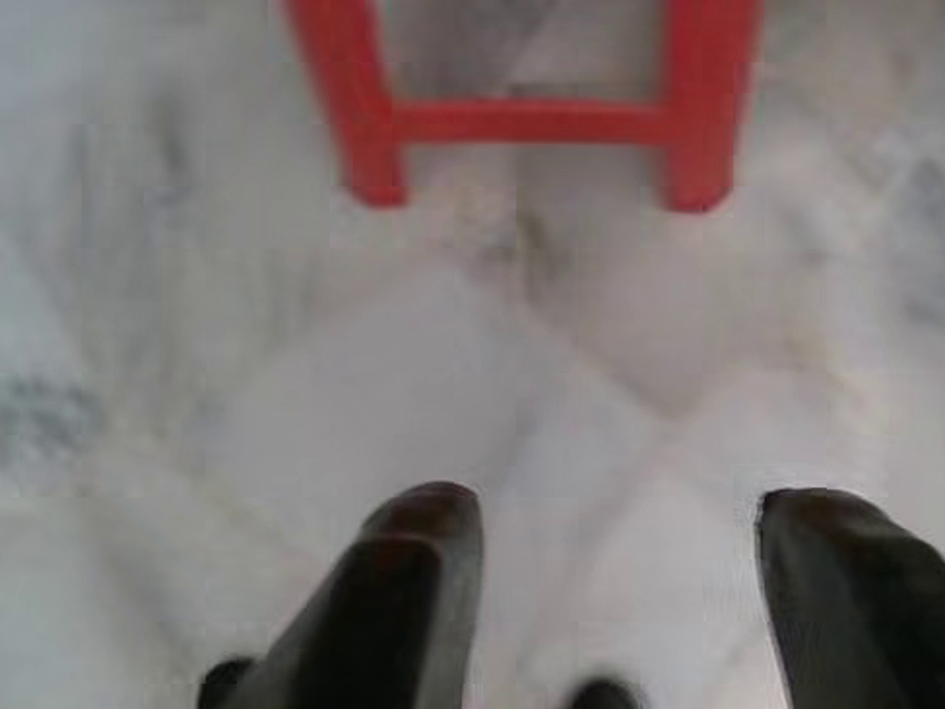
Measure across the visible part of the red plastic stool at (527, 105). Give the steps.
Actual span: about 30.3 cm
Opposite edges: (325, 105), (744, 105)
Apparent span = 744 - 325 = 419 px
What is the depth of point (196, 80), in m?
0.722
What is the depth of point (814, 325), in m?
0.674
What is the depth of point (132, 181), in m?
0.696
